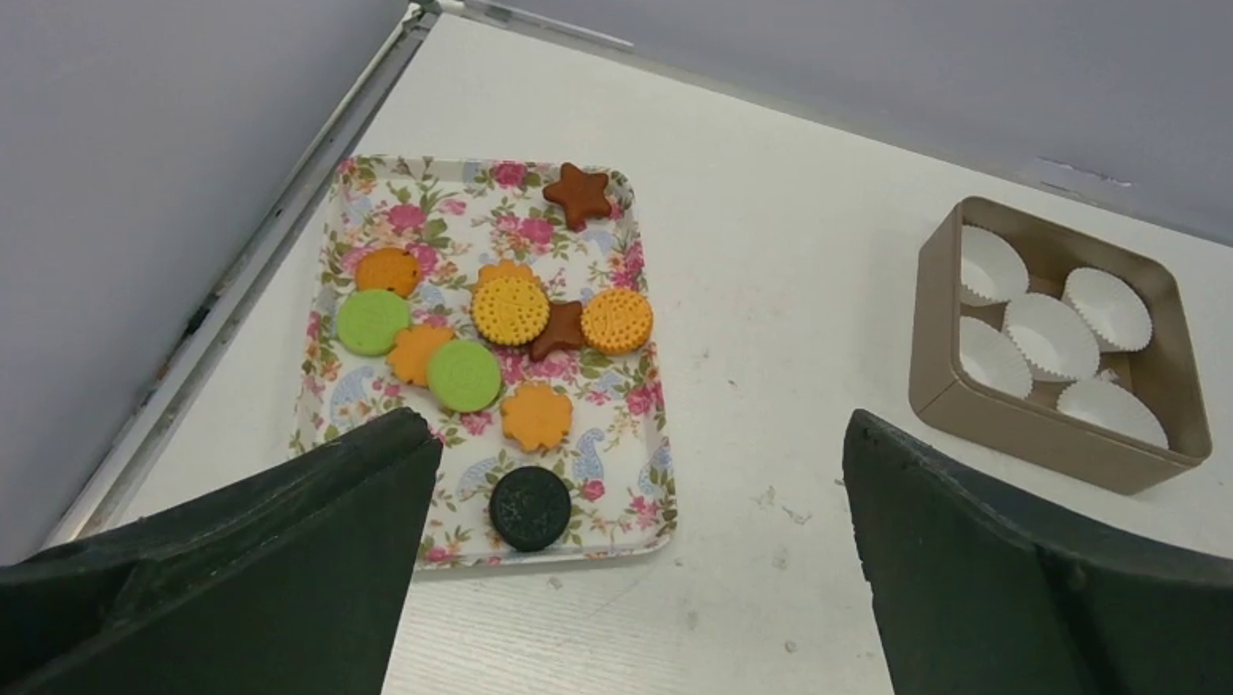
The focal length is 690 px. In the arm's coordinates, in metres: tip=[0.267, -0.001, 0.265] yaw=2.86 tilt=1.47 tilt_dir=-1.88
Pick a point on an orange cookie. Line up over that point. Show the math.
Orange cookie: pixel (534, 409)
Spot straight below the gripper: (545, 637)
Offset right in the picture ≈ -0.020 m
Offset up in the picture ≈ 0.123 m
Picture right, in the arm's axes = (cos(yaw), sin(yaw)) = (cos(2.86), sin(2.86)) = (-0.961, 0.278)
Picture up, in the arm's axes = (-sin(yaw), cos(yaw)) = (-0.278, -0.961)
Move = offset right · picture right + offset up · picture up = -0.020 · (-0.961, 0.278) + 0.123 · (-0.278, -0.961) = (-0.015, -0.124) m
New position = tip + move = (0.267, -0.001) + (-0.015, -0.124) = (0.252, -0.125) m
Length of the move = √((-0.015)² + (-0.124)²) = 0.125 m
Lined up before the move (within 0.02 m)? 0.125 ≥ 0.02, so no
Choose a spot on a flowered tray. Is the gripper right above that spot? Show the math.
Flowered tray: pixel (464, 213)
Spot straight below the gripper: (545, 637)
Offset right in the picture ≈ -0.086 m
Offset up in the picture ≈ 0.281 m
Picture right, in the arm's axes = (cos(yaw), sin(yaw)) = (cos(2.86), sin(2.86)) = (-0.961, 0.278)
Picture up, in the arm's axes = (-sin(yaw), cos(yaw)) = (-0.278, -0.961)
Move = offset right · picture right + offset up · picture up = -0.086 · (-0.961, 0.278) + 0.281 · (-0.278, -0.961) = (0.005, -0.294) m
New position = tip + move = (0.267, -0.001) + (0.005, -0.294) = (0.272, -0.295) m
Length of the move = √(0.005² + (-0.294)²) = 0.294 m
Lined up (within 0.02 m)? 0.294 ≥ 0.02, so no
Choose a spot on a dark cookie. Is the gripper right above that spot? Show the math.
Dark cookie: pixel (531, 496)
Spot straight below the gripper: (545, 637)
Offset right in the picture ≈ -0.016 m
Offset up in the picture ≈ 0.070 m
Picture right, in the arm's axes = (cos(yaw), sin(yaw)) = (cos(2.86), sin(2.86)) = (-0.961, 0.278)
Picture up, in the arm's axes = (-sin(yaw), cos(yaw)) = (-0.278, -0.961)
Move = offset right · picture right + offset up · picture up = -0.016 · (-0.961, 0.278) + 0.070 · (-0.278, -0.961) = (-0.004, -0.072) m
New position = tip + move = (0.267, -0.001) + (-0.004, -0.072) = (0.263, -0.073) m
Length of the move = √((-0.004)² + (-0.072)²) = 0.072 m
Lined up (within 0.02 m)? 0.072 ≥ 0.02, so no
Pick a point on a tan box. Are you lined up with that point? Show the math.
Tan box: pixel (1017, 425)
Spot straight below the gripper: (545, 637)
Offset right in the picture ≈ 0.294 m
Offset up in the picture ≈ 0.136 m
Picture right, in the arm's axes = (cos(yaw), sin(yaw)) = (cos(2.86), sin(2.86)) = (-0.961, 0.278)
Picture up, in the arm's axes = (-sin(yaw), cos(yaw)) = (-0.278, -0.961)
Move = offset right · picture right + offset up · picture up = 0.294 · (-0.961, 0.278) + 0.136 · (-0.278, -0.961) = (-0.320, -0.049) m
New position = tip + move = (0.267, -0.001) + (-0.320, -0.049) = (-0.053, -0.050) m
Length of the move = √((-0.320)² + (-0.049)²) = 0.324 m
Lined up (within 0.02 m)? 0.324 ≥ 0.02, so no
